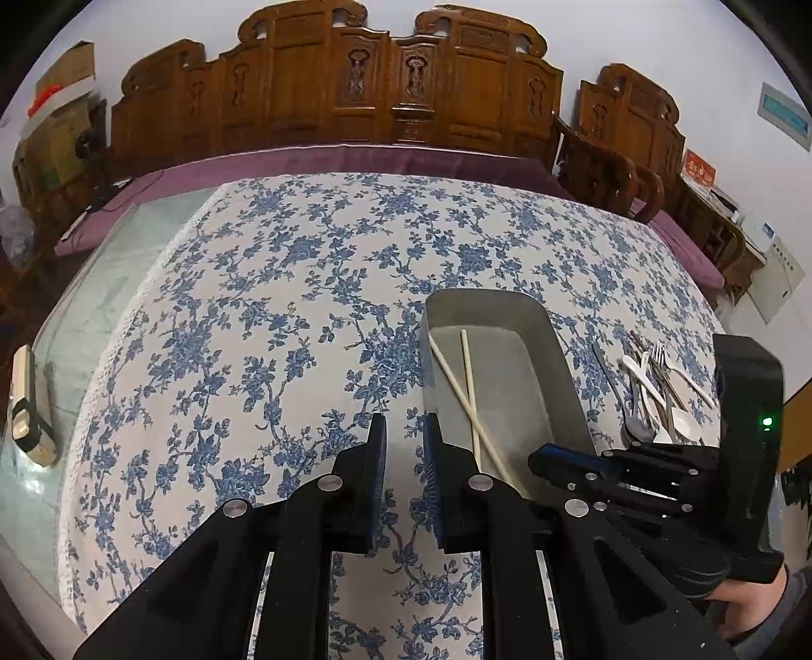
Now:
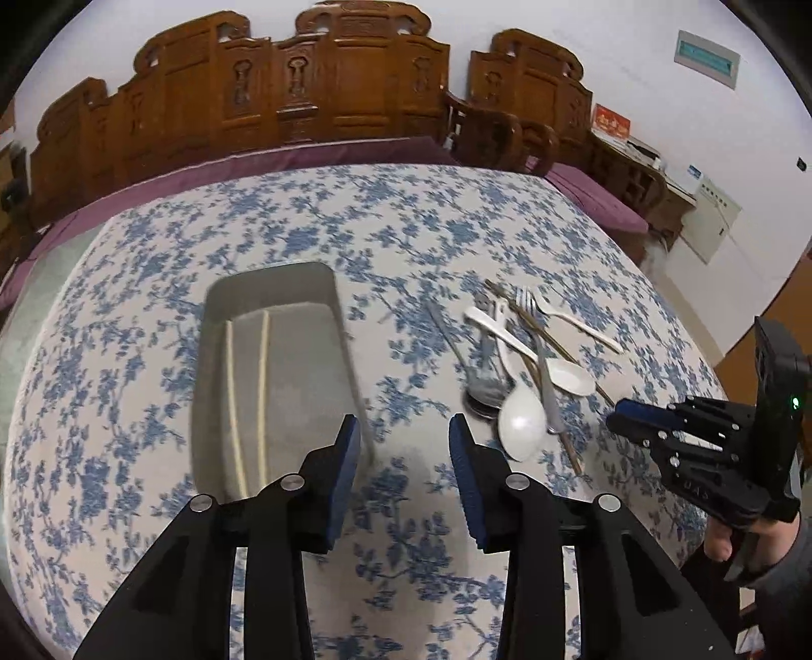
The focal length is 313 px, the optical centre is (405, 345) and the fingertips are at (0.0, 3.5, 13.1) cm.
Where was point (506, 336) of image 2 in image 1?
[648, 385]
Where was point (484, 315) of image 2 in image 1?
[634, 363]
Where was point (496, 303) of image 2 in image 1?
[639, 354]
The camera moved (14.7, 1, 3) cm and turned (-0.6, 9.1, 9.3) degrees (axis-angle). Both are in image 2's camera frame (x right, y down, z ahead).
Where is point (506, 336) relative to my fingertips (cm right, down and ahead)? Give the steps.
Same point in image 1: (648, 385)
Lens distortion: too large to triangulate
Estimated depth ~ 30.6 cm
Right of the camera ~ 10.3 cm
Down from the camera ~ -0.9 cm
From the fingertips = (right, down, depth) - fingertips = (10.3, -0.9, 30.6) - (0.0, 3.5, 13.1) = (10.3, -4.4, 17.5) cm
Would closing now pinch that exact spot? no
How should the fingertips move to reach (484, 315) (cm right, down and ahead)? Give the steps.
Same point in image 1: (634, 363)
Lens distortion: too large to triangulate
Estimated depth ~ 31.2 cm
Right of the camera ~ 8.1 cm
Down from the camera ~ -3.1 cm
From the fingertips = (right, down, depth) - fingertips = (8.1, -3.1, 31.2) - (0.0, 3.5, 13.1) = (8.1, -6.6, 18.1) cm
Would closing now pinch that exact spot? no
